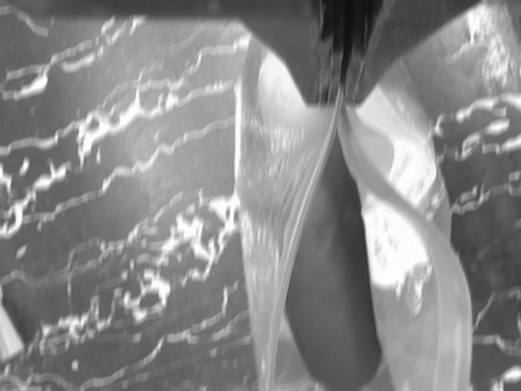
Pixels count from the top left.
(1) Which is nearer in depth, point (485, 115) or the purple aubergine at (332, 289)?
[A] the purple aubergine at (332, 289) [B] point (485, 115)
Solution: [A]
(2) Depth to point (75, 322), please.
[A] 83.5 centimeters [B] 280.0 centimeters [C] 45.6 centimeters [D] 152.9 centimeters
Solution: [C]
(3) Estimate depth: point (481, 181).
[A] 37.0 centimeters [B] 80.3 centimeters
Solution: [A]
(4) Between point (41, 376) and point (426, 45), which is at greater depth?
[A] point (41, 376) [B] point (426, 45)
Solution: [A]
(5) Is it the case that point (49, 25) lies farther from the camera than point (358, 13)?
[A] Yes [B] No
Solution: [A]
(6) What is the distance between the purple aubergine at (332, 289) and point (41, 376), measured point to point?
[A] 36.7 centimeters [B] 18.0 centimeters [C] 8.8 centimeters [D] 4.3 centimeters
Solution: [A]
